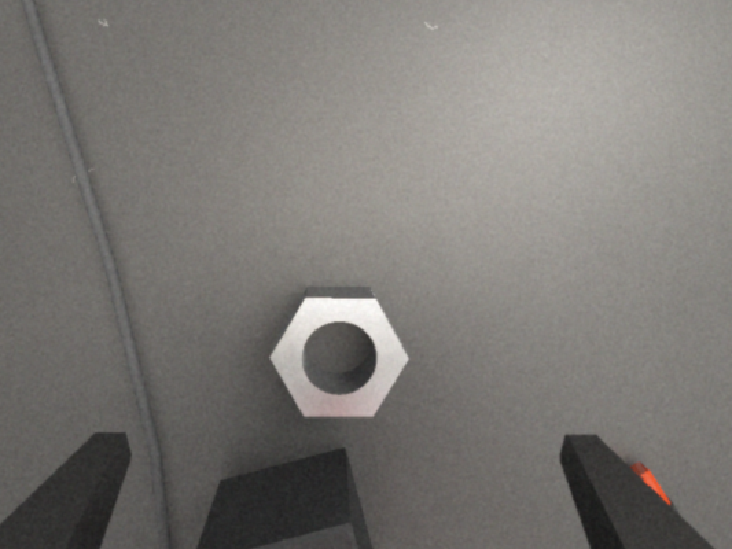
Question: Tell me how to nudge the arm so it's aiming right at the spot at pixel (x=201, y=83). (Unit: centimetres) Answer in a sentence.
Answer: In the wrist camera view, aligning the jaws with the spot at pixel (x=201, y=83) takes a move of 4.9 cm left and 5.3 cm up.

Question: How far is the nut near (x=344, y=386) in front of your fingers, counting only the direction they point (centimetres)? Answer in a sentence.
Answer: The forward offset of the nut near (x=344, y=386) from the gripper's fingertips along the tool axis is 5.2 cm.

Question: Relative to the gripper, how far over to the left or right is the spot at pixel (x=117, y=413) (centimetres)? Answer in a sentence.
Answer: Laterally, the spot at pixel (x=117, y=413) lies away from the gripper tips by 8.1 cm left.

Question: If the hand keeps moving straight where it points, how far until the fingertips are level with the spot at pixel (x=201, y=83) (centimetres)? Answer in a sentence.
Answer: To be level with the spot at pixel (x=201, y=83), the gripper must still advance 10.5 cm.

